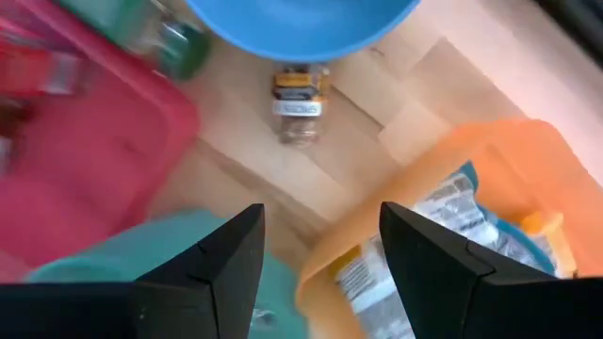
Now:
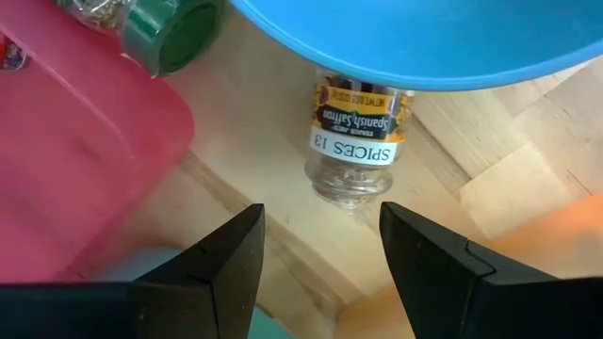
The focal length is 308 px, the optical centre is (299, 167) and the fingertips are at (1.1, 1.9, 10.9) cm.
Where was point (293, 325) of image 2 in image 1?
[284, 257]
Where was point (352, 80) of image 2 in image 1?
[288, 68]
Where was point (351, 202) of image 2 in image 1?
[302, 143]
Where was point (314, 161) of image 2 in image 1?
[276, 121]
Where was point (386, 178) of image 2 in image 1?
[321, 125]
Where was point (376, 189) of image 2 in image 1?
[316, 132]
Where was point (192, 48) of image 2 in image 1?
[194, 66]
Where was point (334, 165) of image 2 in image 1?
[287, 121]
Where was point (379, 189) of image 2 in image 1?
[318, 132]
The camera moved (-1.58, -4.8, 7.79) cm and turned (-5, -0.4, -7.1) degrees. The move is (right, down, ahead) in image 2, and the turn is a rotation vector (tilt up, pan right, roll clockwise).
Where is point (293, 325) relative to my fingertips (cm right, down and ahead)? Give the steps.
Same point in image 1: (284, 257)
Lens distortion: small
With the camera's turn undone = (284, 257) rotated by (5, 0.4, 7.1) degrees = (277, 226)
Disparity in y = 226 − 325 = -99 px
Pixels from centre = 226 − 167 = 59 px
Depth = (focal length × move down − pixels from centre × move ahead) / disparity = (308 × (-4.8) − 59 × 7.79) / (-99) = (-1478.4 − 459.61) / (-99) = -1938.01 / (-99) = 19.6 cm
Right of the camera = (x − centre x) × depth / focal length = (293 − 299) × 19.6 / 308 = -0.4 cm
Down from the camera = (y − centre y) × depth / focal length = (325 − 167) × 19.6 / 308 = 10.1 cm
Offset = (right, down, depth) − fingertips = (-0.4, 10.1, 19.6) − (1.1, 1.9, 10.9) = (-1.5, 8.2, 8.7) cm
Would the fingertips close on that exact spot? no
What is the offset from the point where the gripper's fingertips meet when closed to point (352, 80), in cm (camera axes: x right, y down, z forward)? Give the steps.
Same point in image 1: (288, 68)
Lens distortion: small
With the camera's turn undone = (288, 68) rotated by (5, 0.4, 7.1) degrees = (304, 37)
Disparity in x = 304 − 352 = -48 px
Pixels from centre = 304 − 299 = 5 px
Depth = (focal length × move right − pixels from centre × move ahead) / disparity = (308 × (-1.58) − 5 × 7.79) / (-48) = (-486.64 − 38.95) / (-48) = -525.59 / (-48) = 10.9 cm
Right of the camera = (x − centre x) × depth / focal length = (352 − 299) × 10.9 / 308 = 1.9 cm
Down from the camera = (y − centre y) × depth / focal length = (80 − 167) × 10.9 / 308 = -3.1 cm
Offset = (right, down, depth) − fingertips = (1.9, -3.1, 10.9) − (1.1, 1.9, 10.9) = (0.8, -5.0, 0.0) cm
Would the fingertips close on that exact spot? no
